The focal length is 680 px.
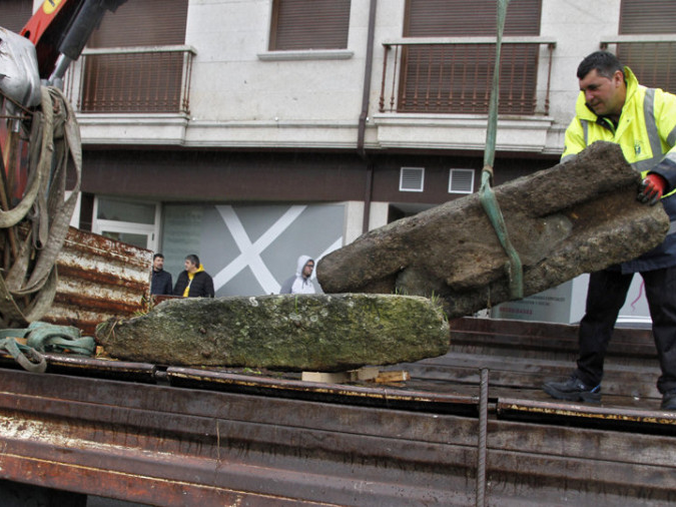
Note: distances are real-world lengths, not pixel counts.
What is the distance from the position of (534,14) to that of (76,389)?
9190mm

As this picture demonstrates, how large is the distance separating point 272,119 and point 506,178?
361cm

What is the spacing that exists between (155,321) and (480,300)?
1.46 metres

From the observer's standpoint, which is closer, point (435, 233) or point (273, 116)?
point (435, 233)

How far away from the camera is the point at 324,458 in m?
2.03

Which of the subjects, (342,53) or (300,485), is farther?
(342,53)

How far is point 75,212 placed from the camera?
11.3 metres

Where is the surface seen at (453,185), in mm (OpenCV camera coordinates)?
(1682, -987, 9902)

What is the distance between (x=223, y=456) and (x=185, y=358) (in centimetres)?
65

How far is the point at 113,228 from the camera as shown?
1193cm

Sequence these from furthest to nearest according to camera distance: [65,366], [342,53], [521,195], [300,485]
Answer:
1. [342,53]
2. [521,195]
3. [65,366]
4. [300,485]

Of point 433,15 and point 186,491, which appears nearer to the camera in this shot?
point 186,491

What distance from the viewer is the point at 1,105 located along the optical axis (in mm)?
3553

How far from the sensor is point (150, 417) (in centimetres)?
221

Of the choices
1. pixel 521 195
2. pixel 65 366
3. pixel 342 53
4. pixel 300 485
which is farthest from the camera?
pixel 342 53

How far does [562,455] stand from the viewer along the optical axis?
1.83 metres

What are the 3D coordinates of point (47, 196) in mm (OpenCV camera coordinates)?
(-1610, -314, 3756)

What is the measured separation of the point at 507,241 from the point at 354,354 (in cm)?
93

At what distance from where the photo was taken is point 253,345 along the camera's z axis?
2597 mm

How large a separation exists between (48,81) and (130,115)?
670cm

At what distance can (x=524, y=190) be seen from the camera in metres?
2.97

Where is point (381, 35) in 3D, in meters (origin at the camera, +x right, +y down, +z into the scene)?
(0.65, -3.27, 10.17)

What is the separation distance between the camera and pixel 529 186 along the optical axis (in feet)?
9.73
